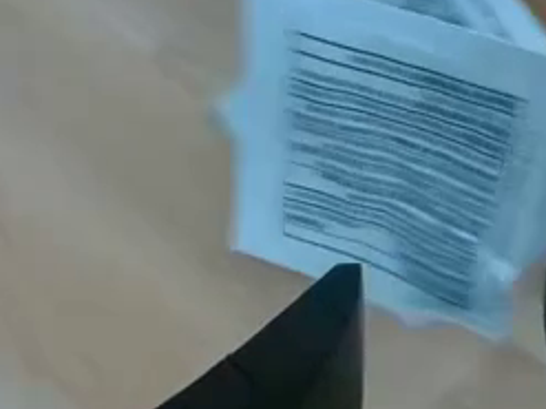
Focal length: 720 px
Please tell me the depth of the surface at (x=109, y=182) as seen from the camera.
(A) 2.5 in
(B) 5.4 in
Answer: B
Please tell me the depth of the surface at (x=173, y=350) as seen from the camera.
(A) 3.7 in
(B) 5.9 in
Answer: B
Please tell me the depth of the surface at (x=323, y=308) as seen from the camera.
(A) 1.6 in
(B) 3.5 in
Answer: B
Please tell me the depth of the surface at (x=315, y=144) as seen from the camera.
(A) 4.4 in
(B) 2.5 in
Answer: A
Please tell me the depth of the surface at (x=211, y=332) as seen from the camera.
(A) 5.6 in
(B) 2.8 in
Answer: A
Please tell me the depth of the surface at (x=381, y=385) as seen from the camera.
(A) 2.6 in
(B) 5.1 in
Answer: B
